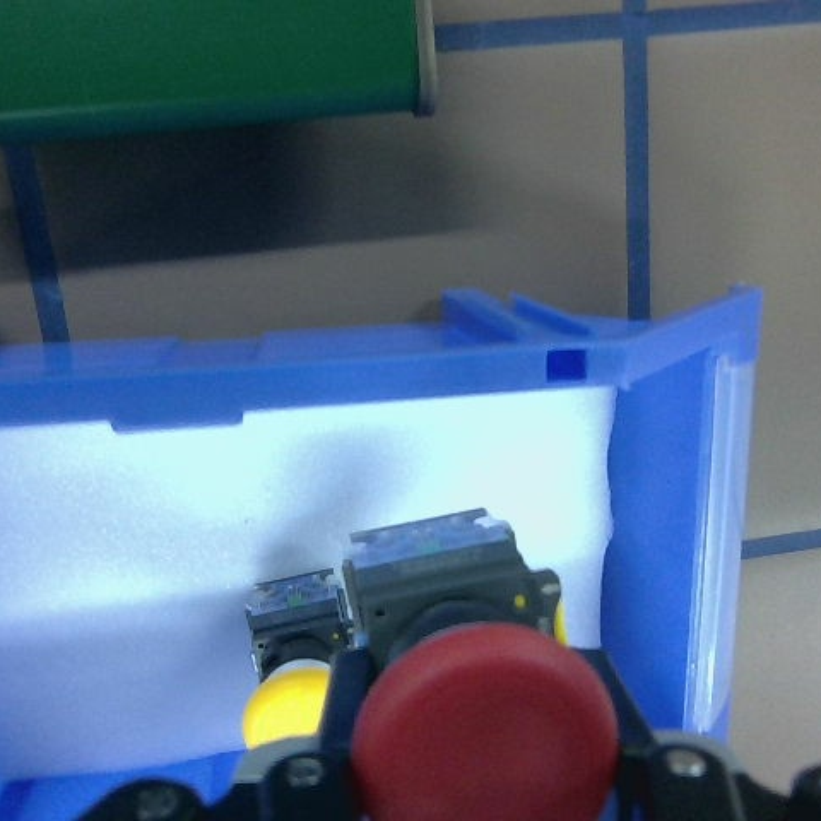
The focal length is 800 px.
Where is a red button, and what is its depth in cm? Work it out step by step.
Location: (483, 708)
Endpoints: (356, 721), (616, 721)
Span in pixels = 616 − 356 = 260 px
True span ≈ 4.0 cm
Depth = focal length × true span / span in pixels = 800 × 4.0 / 260 = 12.3 cm
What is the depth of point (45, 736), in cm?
31.5
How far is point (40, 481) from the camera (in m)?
0.29
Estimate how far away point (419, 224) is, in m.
0.32
